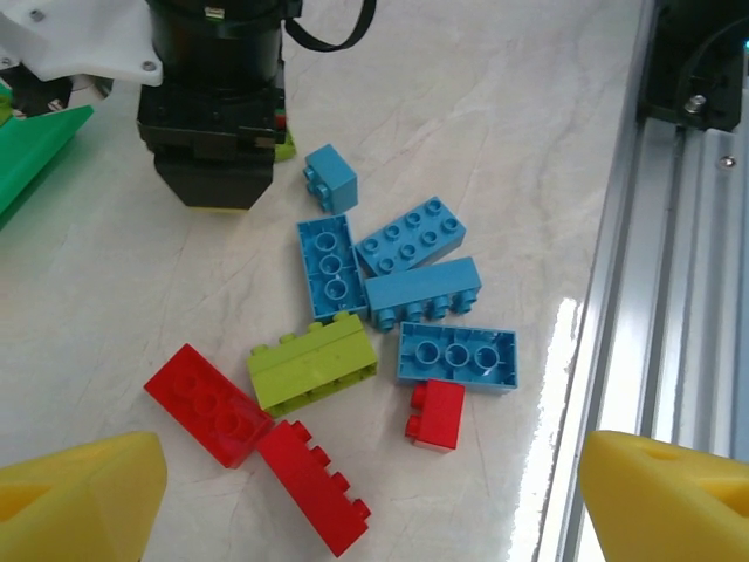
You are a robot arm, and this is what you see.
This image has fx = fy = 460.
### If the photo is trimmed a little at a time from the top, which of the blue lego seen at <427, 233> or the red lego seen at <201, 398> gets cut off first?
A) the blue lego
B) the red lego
A) the blue lego

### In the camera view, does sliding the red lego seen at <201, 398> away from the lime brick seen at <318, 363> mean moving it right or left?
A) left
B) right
A) left

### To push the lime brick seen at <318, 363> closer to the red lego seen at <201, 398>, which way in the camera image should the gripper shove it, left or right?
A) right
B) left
B) left

